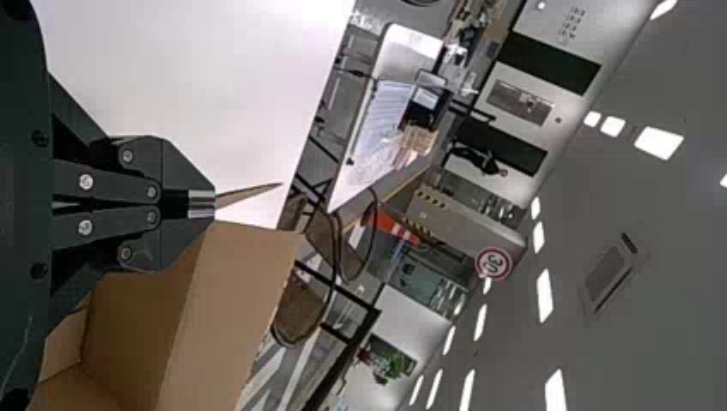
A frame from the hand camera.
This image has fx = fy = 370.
relative depth the spot at x=448, y=226 wrt the spot at x=645, y=319:
5.31 metres.
estimated 3D distance, the spot at x=652, y=326 to the spot at x=527, y=372:
2.02 metres.
farther of the spot at x=614, y=326 and the spot at x=527, y=372:
The spot at x=527, y=372.
the spot at x=652, y=326 depth estimate:
2.76 metres.
range the spot at x=648, y=38 to the spot at x=614, y=326:
6.75 metres.
the spot at x=220, y=59 vs the spot at x=648, y=38 nearer:
The spot at x=220, y=59.
true distance the spot at x=448, y=226 to the spot at x=645, y=319:
5.33 metres.
